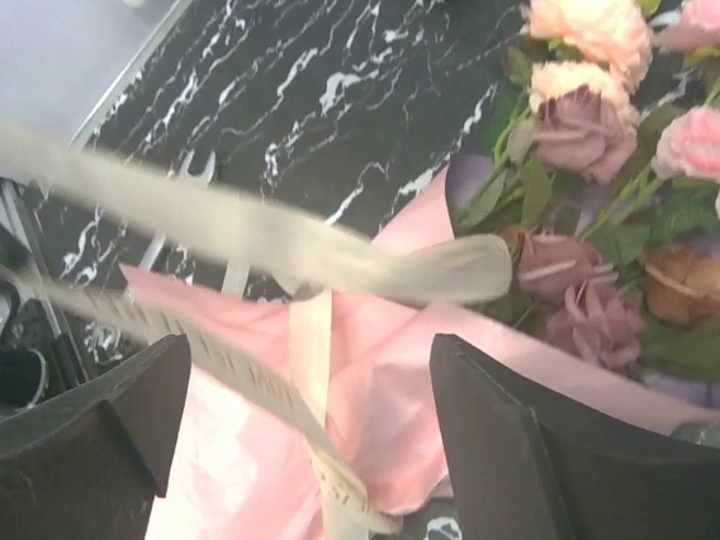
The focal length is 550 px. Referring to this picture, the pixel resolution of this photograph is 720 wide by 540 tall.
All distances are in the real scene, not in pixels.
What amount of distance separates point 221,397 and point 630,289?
264 millimetres

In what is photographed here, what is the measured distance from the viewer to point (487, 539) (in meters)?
0.104

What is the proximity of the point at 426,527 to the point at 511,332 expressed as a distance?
0.532ft

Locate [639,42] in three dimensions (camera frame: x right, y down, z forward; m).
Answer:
(0.150, -0.122, 0.307)

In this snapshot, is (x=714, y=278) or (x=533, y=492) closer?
(x=533, y=492)

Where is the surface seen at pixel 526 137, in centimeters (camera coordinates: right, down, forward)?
(9.8, -7.9, 33.5)

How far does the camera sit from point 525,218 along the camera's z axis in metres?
0.296

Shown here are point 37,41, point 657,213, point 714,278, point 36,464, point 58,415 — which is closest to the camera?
point 36,464

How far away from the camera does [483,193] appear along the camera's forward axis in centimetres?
33.9

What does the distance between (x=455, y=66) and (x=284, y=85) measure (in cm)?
16.2

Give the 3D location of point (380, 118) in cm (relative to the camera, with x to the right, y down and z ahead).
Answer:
(1.6, -11.9, 43.6)

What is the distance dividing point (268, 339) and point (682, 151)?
244 millimetres

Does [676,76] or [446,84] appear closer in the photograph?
[676,76]

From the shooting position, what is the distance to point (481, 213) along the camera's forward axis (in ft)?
1.081

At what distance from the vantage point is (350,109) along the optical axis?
45.3cm

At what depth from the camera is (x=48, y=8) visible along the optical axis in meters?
0.599

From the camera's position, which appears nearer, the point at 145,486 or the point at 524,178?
the point at 145,486

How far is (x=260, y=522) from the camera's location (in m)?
0.330

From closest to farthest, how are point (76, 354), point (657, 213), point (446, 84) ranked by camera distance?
point (657, 213)
point (446, 84)
point (76, 354)

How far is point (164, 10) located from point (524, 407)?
676 mm

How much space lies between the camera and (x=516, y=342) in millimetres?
250

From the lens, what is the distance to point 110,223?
57.3 cm

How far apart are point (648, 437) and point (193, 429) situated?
0.348 metres
